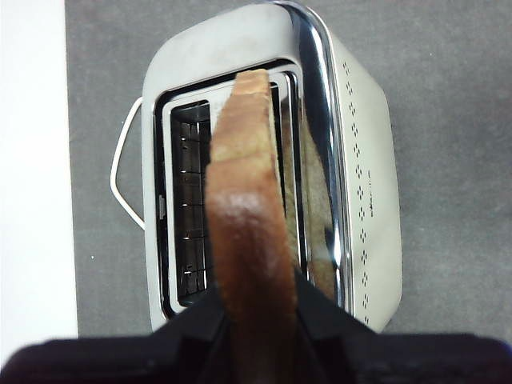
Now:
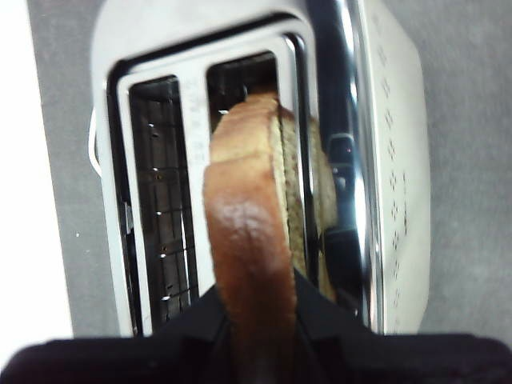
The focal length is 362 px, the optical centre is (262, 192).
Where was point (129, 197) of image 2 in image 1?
[164, 194]
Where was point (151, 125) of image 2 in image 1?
[183, 139]
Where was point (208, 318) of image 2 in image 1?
on the gripper
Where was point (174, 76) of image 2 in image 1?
[206, 101]
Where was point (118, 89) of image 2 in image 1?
[163, 111]
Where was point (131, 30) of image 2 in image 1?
[176, 71]
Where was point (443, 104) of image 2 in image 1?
[407, 134]
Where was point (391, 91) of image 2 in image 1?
[357, 113]
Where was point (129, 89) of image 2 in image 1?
[171, 110]
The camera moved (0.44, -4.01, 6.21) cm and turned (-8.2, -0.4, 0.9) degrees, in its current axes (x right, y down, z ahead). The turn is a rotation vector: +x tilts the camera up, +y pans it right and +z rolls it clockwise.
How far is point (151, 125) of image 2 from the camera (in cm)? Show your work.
Match in image 1: (183, 139)
Lens distortion: small
With the camera's turn undone = (183, 139) rotated by (8.2, 0.4, -0.9) degrees = (182, 86)
Shift in y = 86 − 125 = -39 px
Pixels from centre = 86 − 192 = -106 px
Depth = (focal length × move down − pixels from centre × move ahead) / shift = (362 × (-4.01) − (-106) × 6.21) / (-39) = (-1451.62 − (-658.26)) / (-39) = -793.36 / (-39) = 20.3 cm
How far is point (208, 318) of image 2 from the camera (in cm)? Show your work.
Match in image 1: it moves with the camera, so can't triangulate
Estimated depth ≈ 8.6 cm
